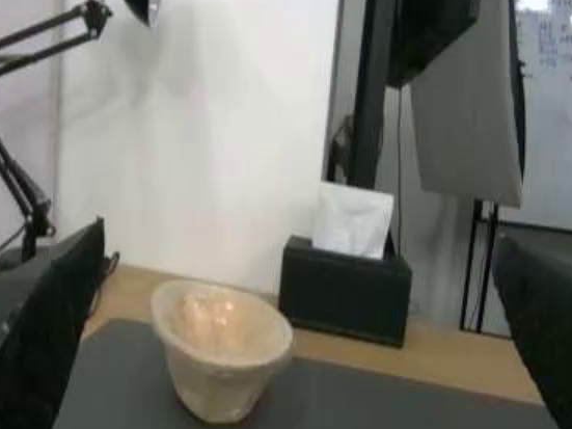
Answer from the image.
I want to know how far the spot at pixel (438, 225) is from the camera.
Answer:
Roughly 2.99 metres.
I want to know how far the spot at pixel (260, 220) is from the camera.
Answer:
Roughly 0.93 metres.
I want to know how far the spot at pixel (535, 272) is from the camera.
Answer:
Roughly 0.11 metres.
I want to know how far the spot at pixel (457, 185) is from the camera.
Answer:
Roughly 2.05 metres.
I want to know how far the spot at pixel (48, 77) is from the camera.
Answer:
Roughly 0.94 metres.
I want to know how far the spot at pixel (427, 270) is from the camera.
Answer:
Roughly 3.02 metres.
